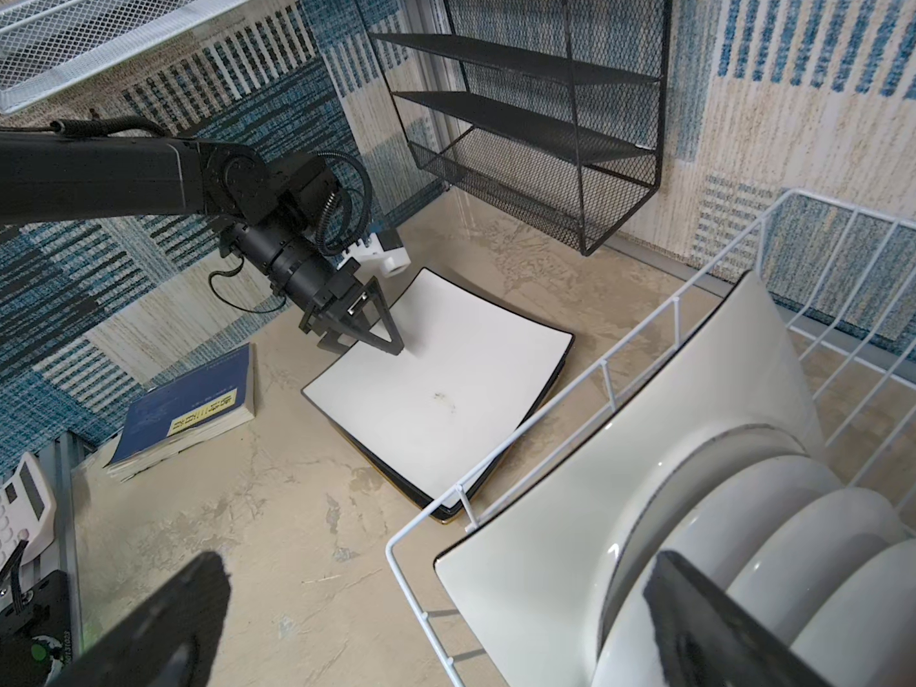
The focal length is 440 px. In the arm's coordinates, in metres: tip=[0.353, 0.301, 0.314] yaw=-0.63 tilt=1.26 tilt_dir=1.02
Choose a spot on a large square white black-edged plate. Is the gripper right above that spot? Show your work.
Large square white black-edged plate: pixel (598, 488)
Spot straight below the gripper: (509, 683)
Gap right in the picture ≈ 0.049 m
Gap up in the picture ≈ 0.055 m
Picture right, in the arm's axes = (cos(yaw), sin(yaw)) = (cos(-0.63), sin(-0.63)) = (0.808, -0.589)
Picture up, in the arm's axes = (-sin(yaw), cos(yaw)) = (0.589, 0.808)
Move = gap right × picture right + gap up × picture up = 0.049 × (0.808, -0.589) + 0.055 × (0.589, 0.808) = (0.072, 0.016) m
Goal = tip + move = (0.353, 0.301) + (0.072, 0.016) = (0.425, 0.317) m
Distance to move = √(0.072² + 0.016²) = 0.074 m
Lined up (within 0.02 m)? 0.074 ≥ 0.02, so no
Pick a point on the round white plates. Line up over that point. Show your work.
Round white plates: pixel (831, 556)
Spot straight below the gripper: (509, 683)
Gap right in the picture ≈ 0.134 m
Gap up in the picture ≈ 0.031 m
Picture right, in the arm's axes = (cos(yaw), sin(yaw)) = (cos(-0.63), sin(-0.63)) = (0.808, -0.589)
Picture up, in the arm's axes = (-sin(yaw), cos(yaw)) = (0.589, 0.808)
Move = gap right × picture right + gap up × picture up = 0.134 × (0.808, -0.589) + 0.031 × (0.589, 0.808) = (0.127, -0.054) m
Goal = tip + move = (0.353, 0.301) + (0.127, -0.054) = (0.480, 0.247) m
Distance to move = √(0.127² + (-0.054)²) = 0.138 m
Lined up already (within 0.02 m)? 0.138 ≥ 0.02, so no
